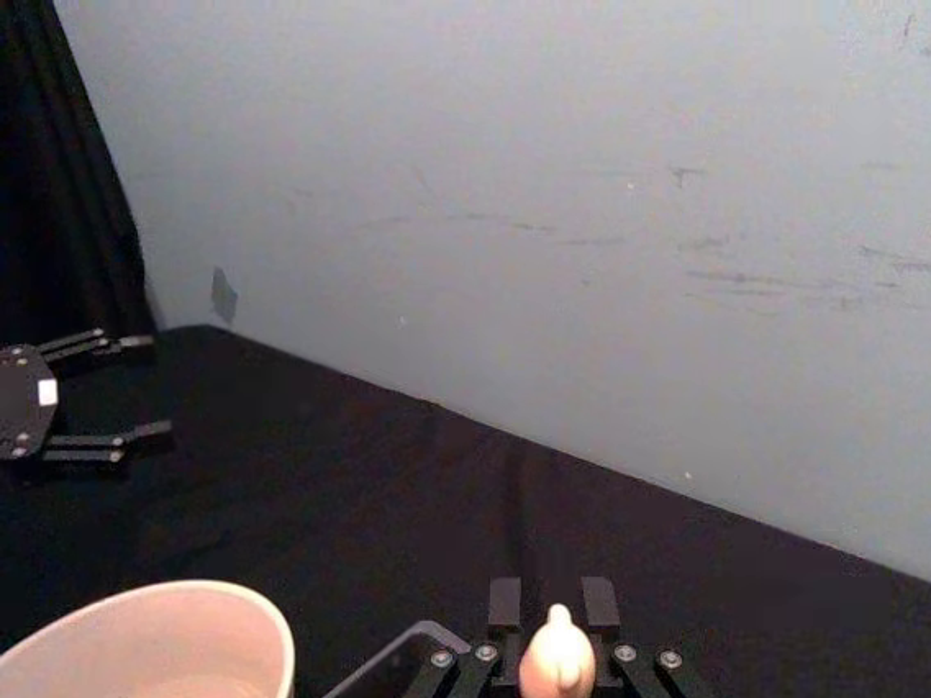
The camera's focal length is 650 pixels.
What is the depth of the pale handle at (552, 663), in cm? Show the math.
Physical size ≈ 1.6 cm
Edge pixels: (520, 663), (595, 663)
Size in pixels = 595 − 520 = 75 px
Depth = focal length × physical size ÷ size in pixels = 650 × 1.6 ÷ 75 = 13.9 cm
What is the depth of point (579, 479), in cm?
47.9
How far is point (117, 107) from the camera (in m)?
0.79
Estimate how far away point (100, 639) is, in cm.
28.4
